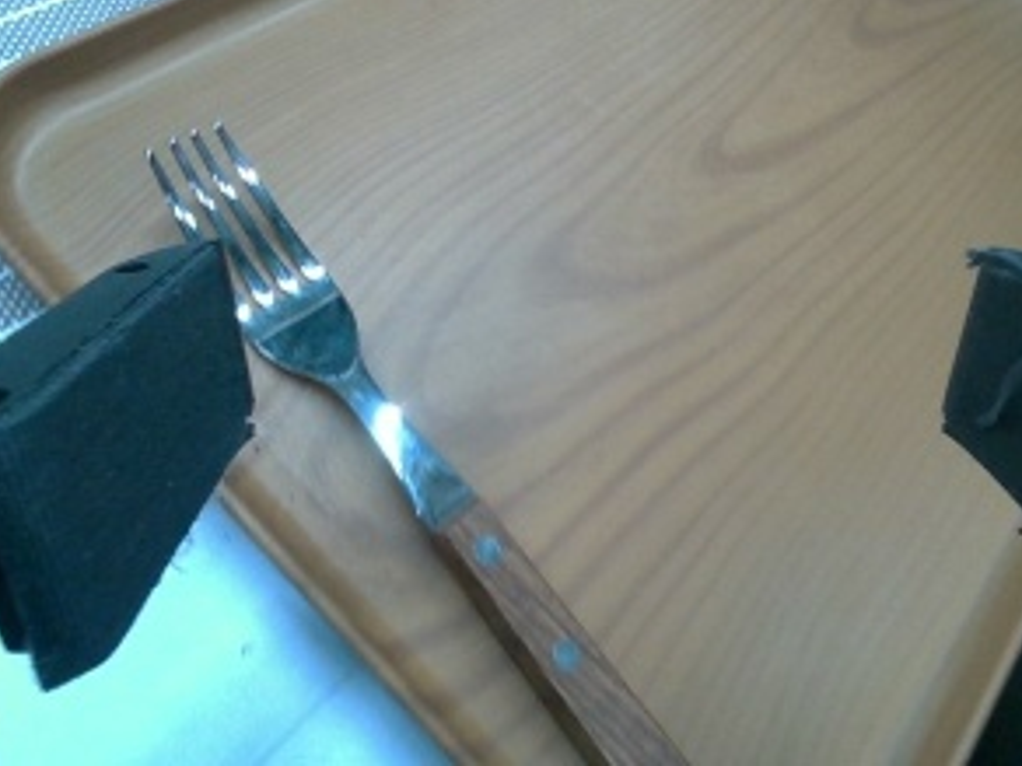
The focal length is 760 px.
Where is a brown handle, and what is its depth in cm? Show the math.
Location: (610, 725)
Edge pixels: (527, 672), (582, 629)
Span in pixels = √((582 − 527)² + (672 − 629)²) = 70 px
Actual span ≈ 1.5 cm
Distance = focal length × actual span / span in pixels = 760 × 1.5 / 70 = 16.3 cm
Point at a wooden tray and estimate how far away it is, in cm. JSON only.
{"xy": [645, 152], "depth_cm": 22.9}
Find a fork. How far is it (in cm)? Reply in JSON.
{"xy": [295, 316], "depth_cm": 17.5}
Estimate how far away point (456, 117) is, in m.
0.214
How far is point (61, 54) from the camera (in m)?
0.180
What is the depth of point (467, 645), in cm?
16.1
